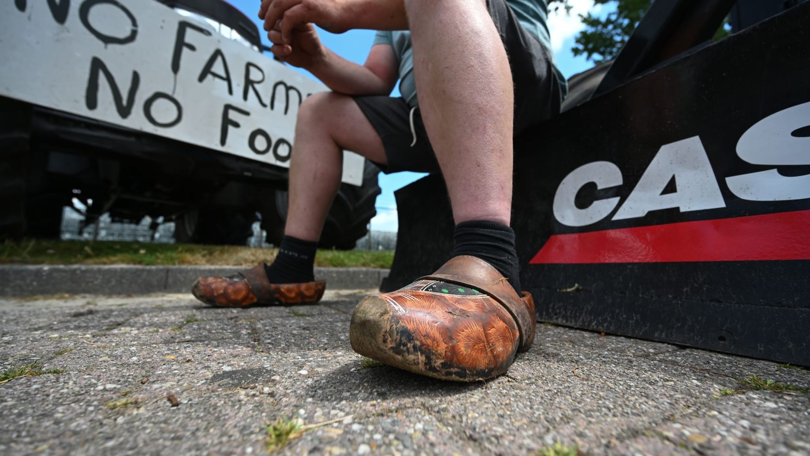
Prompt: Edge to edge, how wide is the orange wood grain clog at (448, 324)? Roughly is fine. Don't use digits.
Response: Thirteen centimetres

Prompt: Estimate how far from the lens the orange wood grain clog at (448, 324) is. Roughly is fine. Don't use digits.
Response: Fifty centimetres

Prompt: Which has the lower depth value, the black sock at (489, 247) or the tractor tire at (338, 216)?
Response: The black sock

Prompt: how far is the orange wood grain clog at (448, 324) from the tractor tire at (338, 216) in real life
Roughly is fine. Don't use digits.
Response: One hundred sixty-seven centimetres

